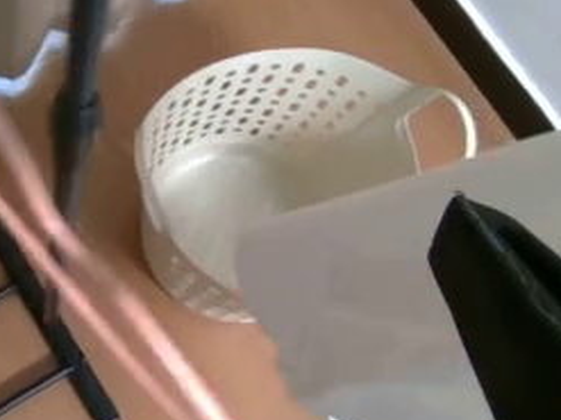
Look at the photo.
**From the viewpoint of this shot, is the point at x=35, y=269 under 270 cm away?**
yes

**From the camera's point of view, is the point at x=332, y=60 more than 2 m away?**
no

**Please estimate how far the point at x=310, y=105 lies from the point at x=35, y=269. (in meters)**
0.527 m

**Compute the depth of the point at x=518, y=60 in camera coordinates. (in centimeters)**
151.7 cm

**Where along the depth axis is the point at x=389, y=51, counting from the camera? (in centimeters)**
160.3 cm

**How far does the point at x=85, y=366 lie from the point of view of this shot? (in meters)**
1.169 m

